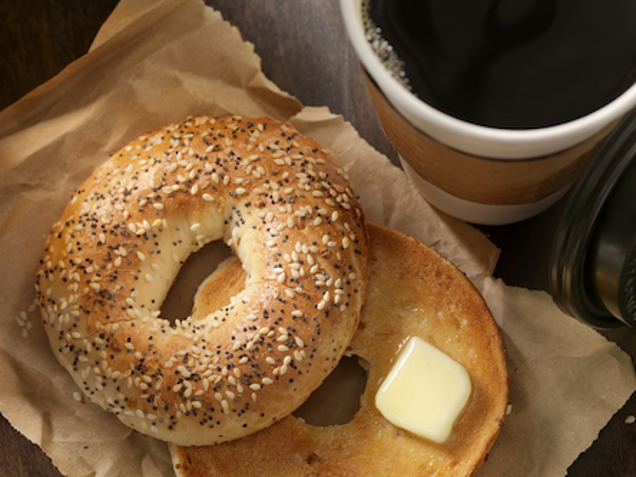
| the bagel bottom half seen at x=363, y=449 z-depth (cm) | 34.6 |
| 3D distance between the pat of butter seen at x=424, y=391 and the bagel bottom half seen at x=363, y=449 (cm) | 2.7 |
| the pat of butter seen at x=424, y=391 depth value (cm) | 33.7 |
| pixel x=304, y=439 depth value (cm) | 34.8 |
